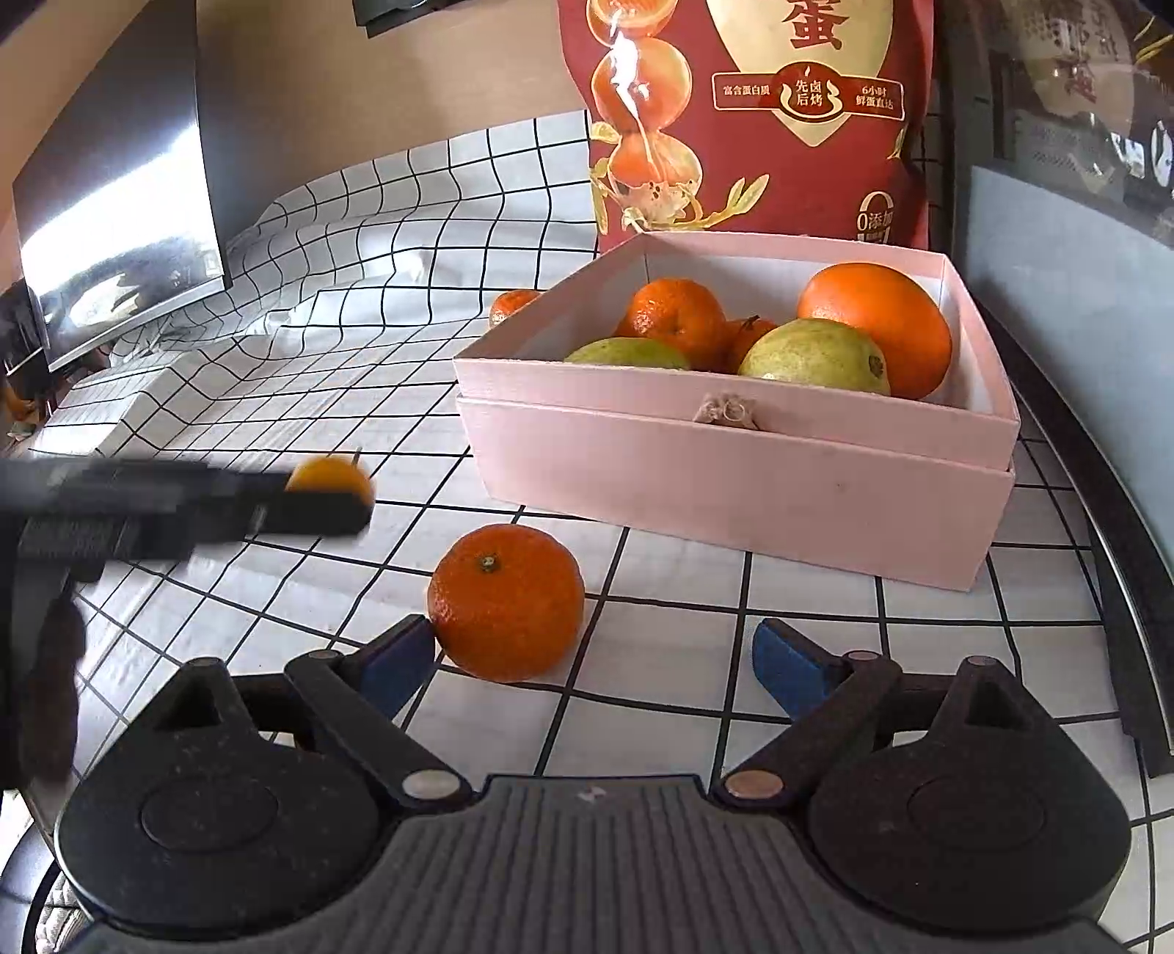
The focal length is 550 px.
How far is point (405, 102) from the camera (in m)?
0.418
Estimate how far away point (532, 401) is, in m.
0.193
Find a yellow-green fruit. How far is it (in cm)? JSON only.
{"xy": [821, 352], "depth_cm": 18.4}
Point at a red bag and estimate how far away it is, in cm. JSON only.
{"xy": [735, 114], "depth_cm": 27.0}
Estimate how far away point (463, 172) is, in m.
0.450
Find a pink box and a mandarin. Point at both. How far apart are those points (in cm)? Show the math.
Pink box: pixel (878, 485), depth ≈ 14.9 cm
Mandarin: pixel (507, 588), depth ≈ 14.5 cm
Gap across the image ≈ 11.2 cm
Depth gap = 14.9 - 14.5 = 0.4 cm
Total distance = √(gap across the image² + depth gap²) = √(11.2² + 0.4²) = 11.2 cm
